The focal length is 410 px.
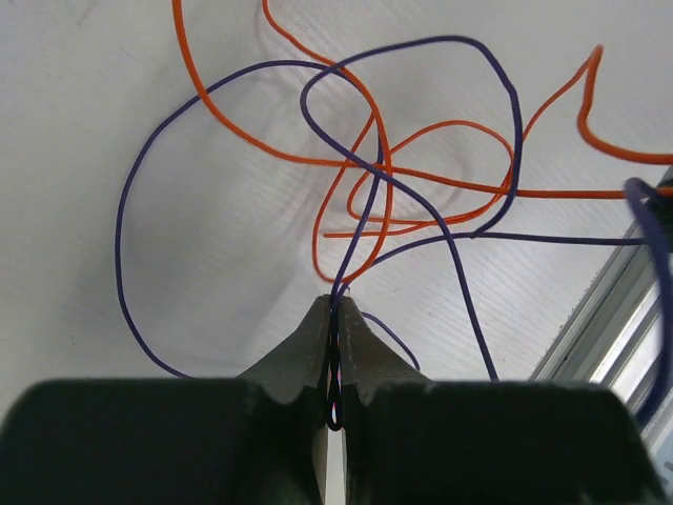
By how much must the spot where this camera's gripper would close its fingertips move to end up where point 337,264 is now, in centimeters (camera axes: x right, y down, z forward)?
(0.1, -1.5, 3.8)

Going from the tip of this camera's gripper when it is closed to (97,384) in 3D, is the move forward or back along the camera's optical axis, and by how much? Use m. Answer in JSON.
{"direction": "back", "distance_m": 0.115}

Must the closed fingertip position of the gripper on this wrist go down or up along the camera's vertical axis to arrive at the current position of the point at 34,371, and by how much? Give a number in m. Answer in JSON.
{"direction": "down", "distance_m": 0.027}

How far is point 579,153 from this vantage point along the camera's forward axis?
0.698 feet

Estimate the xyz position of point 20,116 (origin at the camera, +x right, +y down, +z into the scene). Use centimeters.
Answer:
(-11.3, -5.1, 14.5)

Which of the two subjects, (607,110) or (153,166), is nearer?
(153,166)

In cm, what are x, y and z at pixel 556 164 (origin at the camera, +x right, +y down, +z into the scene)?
(11.2, -4.8, 21.0)

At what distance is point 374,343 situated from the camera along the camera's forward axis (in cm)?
10.0

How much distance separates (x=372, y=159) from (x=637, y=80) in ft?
0.503

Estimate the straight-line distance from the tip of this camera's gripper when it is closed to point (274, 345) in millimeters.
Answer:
51

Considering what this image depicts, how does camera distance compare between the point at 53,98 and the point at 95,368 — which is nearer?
the point at 53,98

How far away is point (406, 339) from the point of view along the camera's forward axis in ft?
0.675

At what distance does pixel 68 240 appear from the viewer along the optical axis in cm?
15.6

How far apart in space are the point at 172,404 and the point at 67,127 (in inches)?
6.14

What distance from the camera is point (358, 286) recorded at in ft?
0.632

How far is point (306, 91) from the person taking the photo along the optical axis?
16.9 centimetres

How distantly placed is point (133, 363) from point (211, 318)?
0.121ft

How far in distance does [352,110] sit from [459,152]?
55 mm

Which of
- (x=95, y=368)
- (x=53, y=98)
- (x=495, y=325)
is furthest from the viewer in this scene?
(x=495, y=325)

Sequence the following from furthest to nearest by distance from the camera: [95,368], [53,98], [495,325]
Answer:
[495,325]
[95,368]
[53,98]

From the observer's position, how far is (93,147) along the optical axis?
0.152 m

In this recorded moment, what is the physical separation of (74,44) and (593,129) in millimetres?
237

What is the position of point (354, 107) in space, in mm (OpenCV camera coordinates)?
(7, -65, 176)

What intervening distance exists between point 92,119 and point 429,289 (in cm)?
16.0

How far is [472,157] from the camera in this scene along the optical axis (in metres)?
0.196

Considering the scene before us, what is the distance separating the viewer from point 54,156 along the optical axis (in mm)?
150
